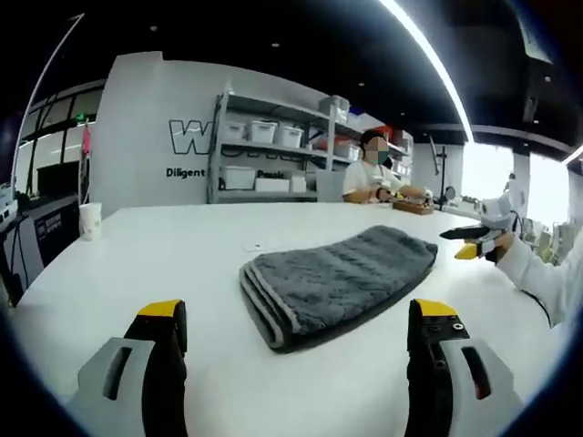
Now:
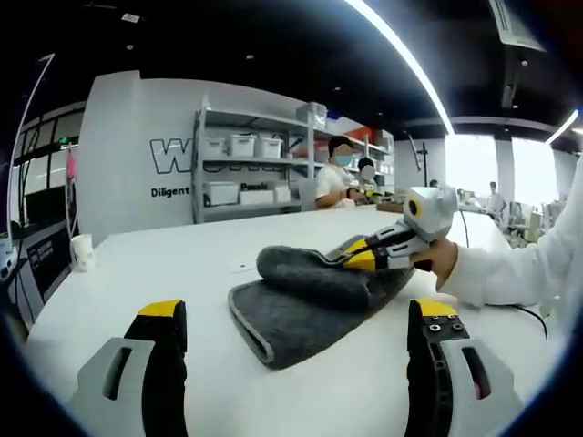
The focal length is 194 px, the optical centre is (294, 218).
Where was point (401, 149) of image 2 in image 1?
[420, 152]
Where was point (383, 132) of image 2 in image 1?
[404, 133]
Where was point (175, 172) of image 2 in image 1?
[192, 154]
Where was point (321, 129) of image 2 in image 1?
[342, 123]
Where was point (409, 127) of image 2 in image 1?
[430, 131]
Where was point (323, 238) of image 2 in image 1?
[339, 228]
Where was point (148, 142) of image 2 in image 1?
[166, 122]
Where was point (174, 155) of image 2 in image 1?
[192, 136]
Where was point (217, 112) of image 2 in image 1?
[239, 97]
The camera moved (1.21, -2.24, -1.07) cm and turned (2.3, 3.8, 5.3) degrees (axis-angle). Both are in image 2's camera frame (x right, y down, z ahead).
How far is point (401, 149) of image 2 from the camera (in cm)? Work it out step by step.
Match in image 1: (420, 152)
Lens distortion: too large to triangulate
Depth by eye ≈ 572.3 cm
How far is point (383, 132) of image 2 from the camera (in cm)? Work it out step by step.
Match in image 1: (404, 133)
Lens distortion: too large to triangulate
Depth by eye ≈ 468.0 cm
